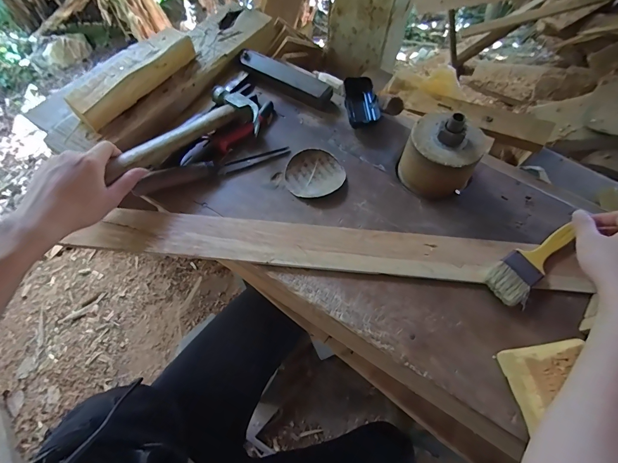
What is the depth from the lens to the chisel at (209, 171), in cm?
49.5
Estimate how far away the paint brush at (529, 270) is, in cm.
42.5
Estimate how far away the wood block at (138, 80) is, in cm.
51.8
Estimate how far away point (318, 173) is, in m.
0.49
